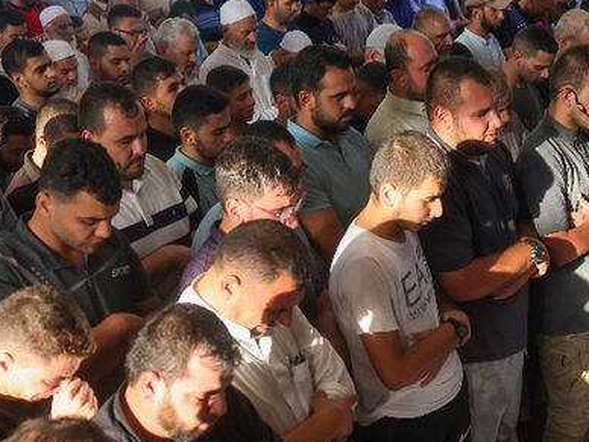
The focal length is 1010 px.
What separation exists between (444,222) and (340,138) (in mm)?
923

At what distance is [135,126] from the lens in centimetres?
352

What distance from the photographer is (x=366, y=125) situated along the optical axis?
4.68 meters

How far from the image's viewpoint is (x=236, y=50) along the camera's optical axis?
614 centimetres

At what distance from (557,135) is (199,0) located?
5994 millimetres

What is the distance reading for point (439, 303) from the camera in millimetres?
3059

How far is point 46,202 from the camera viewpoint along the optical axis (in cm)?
280

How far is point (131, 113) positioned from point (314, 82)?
708mm

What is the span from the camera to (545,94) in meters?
5.10

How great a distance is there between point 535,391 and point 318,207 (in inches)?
61.8

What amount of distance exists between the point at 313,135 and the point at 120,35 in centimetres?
239

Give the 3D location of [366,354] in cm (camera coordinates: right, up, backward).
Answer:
(20, -37, -277)

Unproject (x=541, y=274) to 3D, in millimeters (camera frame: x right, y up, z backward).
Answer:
(783, -167, -3158)

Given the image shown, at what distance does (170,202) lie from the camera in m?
3.63

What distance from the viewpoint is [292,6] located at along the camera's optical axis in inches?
264

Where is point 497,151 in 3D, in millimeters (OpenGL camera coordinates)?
(675, 234, -3350)

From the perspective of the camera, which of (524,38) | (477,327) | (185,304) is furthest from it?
(524,38)

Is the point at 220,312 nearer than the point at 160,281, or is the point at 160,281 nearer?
the point at 220,312

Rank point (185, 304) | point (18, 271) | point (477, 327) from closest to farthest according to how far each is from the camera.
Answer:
point (185, 304)
point (18, 271)
point (477, 327)

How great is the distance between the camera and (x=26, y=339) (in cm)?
209

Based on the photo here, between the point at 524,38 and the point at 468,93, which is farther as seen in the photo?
the point at 524,38

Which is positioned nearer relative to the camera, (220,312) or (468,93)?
(220,312)

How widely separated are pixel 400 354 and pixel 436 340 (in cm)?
12
